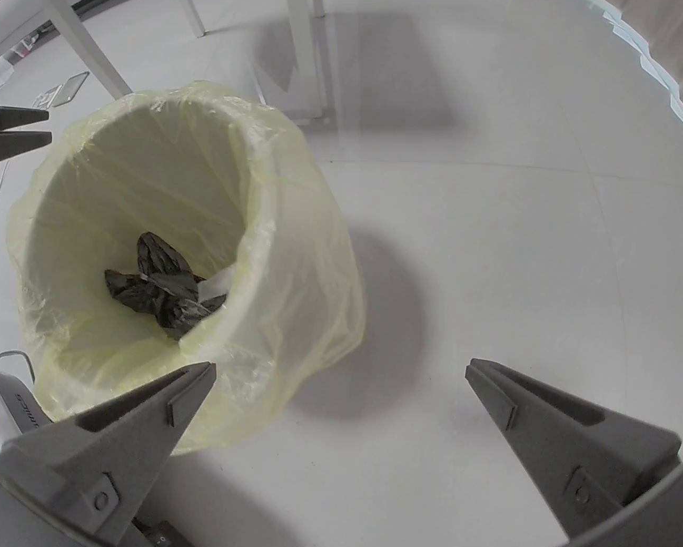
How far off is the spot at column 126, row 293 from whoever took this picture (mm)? Approximately 223 millimetres.
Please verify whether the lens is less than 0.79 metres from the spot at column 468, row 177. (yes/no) Yes.
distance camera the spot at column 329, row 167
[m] Approximately 0.405 metres.
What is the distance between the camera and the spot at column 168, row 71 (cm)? Approximately 48.7 centimetres.
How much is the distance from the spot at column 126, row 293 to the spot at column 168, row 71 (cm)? Approximately 61.7 centimetres.
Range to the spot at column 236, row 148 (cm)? Approximately 16.9 centimetres.
